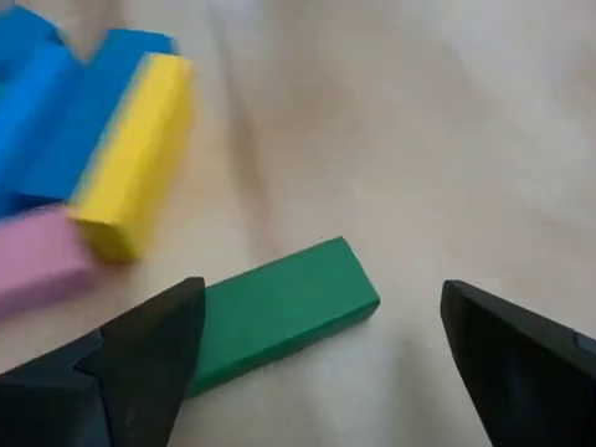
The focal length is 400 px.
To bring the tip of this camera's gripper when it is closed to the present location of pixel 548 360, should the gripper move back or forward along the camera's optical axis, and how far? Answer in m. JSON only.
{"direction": "back", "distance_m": 0.040}

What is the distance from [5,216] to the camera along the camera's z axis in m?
0.121

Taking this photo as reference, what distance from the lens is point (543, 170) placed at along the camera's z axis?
156 millimetres

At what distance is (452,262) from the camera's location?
133mm

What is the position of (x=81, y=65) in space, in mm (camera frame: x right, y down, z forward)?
(-79, -58, 145)

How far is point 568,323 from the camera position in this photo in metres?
0.126

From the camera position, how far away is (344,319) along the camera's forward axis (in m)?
0.116

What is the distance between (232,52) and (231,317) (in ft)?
0.381

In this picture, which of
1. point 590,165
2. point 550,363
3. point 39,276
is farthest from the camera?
point 590,165

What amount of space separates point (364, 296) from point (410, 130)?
75mm

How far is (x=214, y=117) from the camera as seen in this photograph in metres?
0.154

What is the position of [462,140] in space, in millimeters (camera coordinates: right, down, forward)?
(64, -32, 159)

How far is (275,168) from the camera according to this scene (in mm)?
145

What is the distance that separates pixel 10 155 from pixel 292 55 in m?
0.114

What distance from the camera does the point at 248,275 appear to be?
118 mm

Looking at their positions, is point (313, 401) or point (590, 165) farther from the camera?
point (590, 165)

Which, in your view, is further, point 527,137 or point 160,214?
point 527,137

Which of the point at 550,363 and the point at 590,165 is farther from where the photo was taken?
the point at 590,165

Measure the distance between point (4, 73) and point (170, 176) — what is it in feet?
0.219

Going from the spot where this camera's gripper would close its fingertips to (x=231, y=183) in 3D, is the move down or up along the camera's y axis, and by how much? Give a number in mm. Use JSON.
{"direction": "up", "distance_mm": 33}

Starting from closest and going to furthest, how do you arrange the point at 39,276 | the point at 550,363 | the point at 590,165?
the point at 550,363, the point at 39,276, the point at 590,165

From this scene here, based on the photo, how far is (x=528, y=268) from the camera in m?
0.134

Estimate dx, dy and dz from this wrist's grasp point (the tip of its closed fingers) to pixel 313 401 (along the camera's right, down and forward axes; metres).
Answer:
(-0.004, 0.029, -0.001)

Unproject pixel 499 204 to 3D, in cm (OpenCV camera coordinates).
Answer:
(7.2, -0.7, 14.6)

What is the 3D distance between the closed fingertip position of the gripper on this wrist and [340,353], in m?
0.020

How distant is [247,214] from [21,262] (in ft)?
0.216

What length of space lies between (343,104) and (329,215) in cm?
5.2
